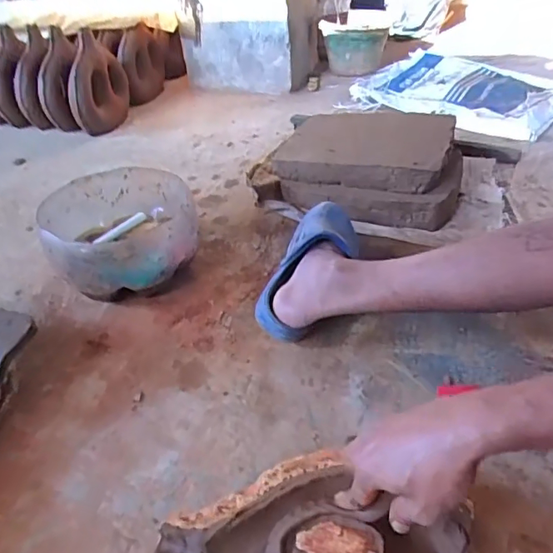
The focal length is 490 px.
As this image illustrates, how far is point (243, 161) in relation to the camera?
3.745 feet

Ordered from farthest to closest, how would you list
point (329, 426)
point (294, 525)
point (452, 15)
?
1. point (452, 15)
2. point (329, 426)
3. point (294, 525)

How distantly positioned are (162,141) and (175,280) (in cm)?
59.3

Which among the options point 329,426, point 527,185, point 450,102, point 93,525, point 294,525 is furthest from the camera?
point 450,102

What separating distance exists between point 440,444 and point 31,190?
1.028 metres

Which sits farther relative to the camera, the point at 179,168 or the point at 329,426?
the point at 179,168

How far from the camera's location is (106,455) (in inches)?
21.98

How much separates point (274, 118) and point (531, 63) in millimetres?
860

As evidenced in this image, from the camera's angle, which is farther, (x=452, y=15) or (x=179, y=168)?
(x=452, y=15)

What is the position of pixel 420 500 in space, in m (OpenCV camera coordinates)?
(0.102, 0.159, 0.347)

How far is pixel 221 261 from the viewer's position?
81.2cm

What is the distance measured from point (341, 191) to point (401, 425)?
56.8 cm

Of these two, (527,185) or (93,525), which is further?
(527,185)

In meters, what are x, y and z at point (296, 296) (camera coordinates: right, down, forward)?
(0.025, 0.025, 0.625)

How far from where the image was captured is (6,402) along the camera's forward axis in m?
0.603

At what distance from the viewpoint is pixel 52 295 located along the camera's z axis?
0.773 m

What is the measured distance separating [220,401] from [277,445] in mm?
95

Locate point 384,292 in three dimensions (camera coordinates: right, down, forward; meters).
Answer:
(0.130, 0.020, 0.586)

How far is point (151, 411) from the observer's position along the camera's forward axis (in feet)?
1.975

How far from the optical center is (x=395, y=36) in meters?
1.906

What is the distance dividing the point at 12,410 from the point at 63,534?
191 mm

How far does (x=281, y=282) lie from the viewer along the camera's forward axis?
65.9 cm

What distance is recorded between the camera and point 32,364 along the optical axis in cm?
66.1
